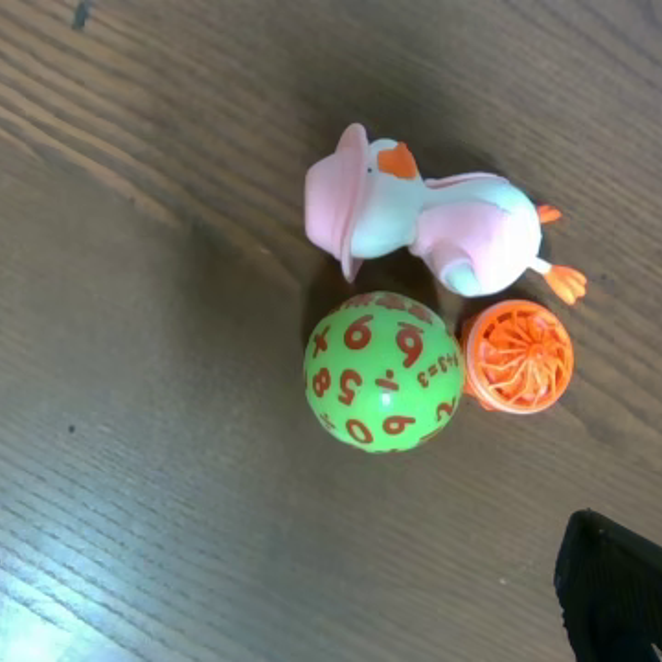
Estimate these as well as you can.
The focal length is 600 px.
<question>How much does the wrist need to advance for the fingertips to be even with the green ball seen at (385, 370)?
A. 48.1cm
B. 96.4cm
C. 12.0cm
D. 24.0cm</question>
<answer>C. 12.0cm</answer>
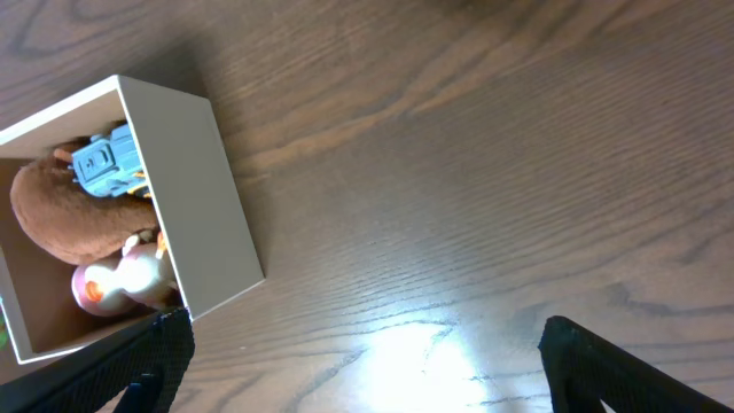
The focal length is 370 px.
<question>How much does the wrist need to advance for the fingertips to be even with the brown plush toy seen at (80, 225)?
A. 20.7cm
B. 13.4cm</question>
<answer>A. 20.7cm</answer>
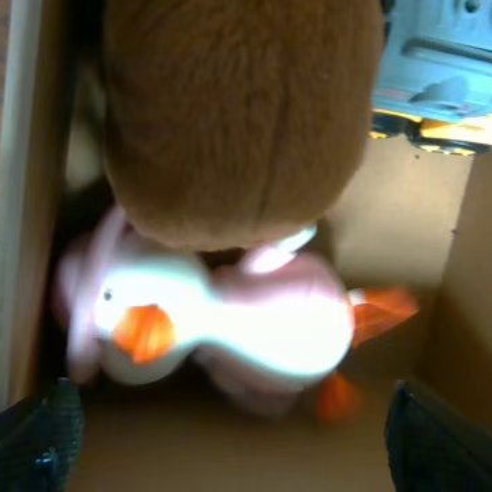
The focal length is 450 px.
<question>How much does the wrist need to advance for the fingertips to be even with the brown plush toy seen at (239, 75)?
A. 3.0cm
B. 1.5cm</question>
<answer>A. 3.0cm</answer>
